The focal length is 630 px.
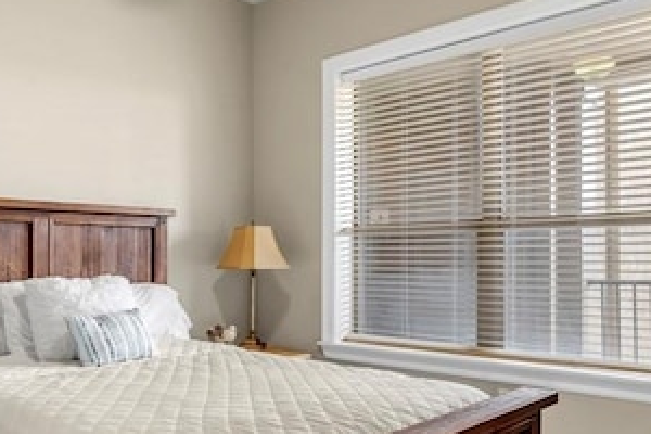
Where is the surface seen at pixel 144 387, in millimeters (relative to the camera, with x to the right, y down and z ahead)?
(-638, 601, 2114)

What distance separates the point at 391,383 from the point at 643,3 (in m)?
2.14

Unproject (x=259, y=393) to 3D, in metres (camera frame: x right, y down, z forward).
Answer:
(-0.23, 0.60, 2.11)

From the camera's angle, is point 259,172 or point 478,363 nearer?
point 478,363

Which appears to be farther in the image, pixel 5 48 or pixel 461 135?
pixel 461 135

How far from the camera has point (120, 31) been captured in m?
3.70

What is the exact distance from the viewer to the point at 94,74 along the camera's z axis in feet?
11.6

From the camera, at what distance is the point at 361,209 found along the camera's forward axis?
423cm

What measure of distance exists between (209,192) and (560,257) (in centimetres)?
212

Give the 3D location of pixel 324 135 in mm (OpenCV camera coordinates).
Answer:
(-41, -522, 4253)

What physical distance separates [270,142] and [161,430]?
3134 millimetres

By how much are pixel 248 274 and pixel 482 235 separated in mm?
1617

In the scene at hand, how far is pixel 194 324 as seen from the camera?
408cm

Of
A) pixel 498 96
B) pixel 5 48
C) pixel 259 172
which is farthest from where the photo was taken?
pixel 259 172

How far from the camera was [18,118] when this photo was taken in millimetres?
3110

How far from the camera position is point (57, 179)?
3.29 meters

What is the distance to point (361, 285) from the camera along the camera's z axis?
422 centimetres

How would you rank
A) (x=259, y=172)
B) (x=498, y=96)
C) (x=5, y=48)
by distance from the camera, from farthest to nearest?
1. (x=259, y=172)
2. (x=498, y=96)
3. (x=5, y=48)

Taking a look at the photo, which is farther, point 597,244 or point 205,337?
point 205,337

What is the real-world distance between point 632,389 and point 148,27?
3.22 m

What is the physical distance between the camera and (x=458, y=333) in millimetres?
3831

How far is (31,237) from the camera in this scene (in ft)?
9.93

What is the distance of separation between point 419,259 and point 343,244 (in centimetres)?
51
